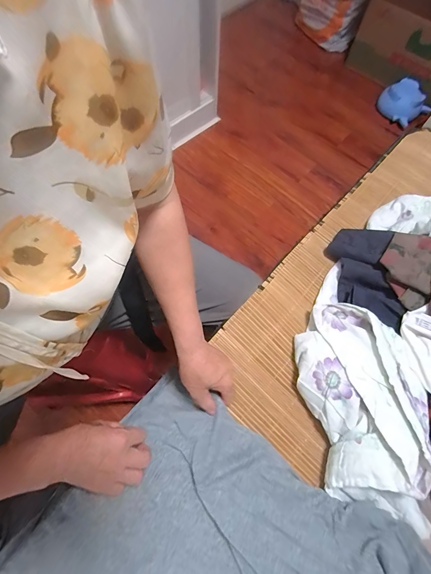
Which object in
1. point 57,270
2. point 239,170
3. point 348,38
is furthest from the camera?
point 348,38

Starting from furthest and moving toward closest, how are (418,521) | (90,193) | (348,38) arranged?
(348,38) > (418,521) > (90,193)

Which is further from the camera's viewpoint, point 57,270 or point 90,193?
point 57,270

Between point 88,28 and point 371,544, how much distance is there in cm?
65.2

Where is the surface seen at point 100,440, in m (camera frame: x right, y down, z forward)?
(-0.147, 0.195, 0.431)

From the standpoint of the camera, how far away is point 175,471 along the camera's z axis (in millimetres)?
493

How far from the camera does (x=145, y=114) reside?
22.7cm

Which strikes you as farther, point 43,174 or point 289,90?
point 289,90

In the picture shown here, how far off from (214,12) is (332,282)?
108.5 centimetres

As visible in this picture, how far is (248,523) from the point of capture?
0.466 metres

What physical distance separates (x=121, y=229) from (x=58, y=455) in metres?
0.308

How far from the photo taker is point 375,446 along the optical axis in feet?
1.464

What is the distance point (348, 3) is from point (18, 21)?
1.843 m

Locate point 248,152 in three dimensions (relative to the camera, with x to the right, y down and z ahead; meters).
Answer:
(0.142, -0.584, 1.249)

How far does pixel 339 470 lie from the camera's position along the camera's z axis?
46.3 cm

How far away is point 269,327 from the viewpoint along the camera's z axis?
21.24 inches

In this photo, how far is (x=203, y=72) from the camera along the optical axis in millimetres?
1151

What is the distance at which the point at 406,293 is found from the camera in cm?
51.5

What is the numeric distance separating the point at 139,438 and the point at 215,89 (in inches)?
50.89

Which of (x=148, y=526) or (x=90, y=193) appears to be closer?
(x=90, y=193)

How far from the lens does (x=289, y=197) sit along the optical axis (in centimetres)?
115.5

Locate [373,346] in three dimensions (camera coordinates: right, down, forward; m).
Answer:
(0.247, 0.089, 0.476)

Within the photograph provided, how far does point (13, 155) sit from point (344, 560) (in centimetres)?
61.5
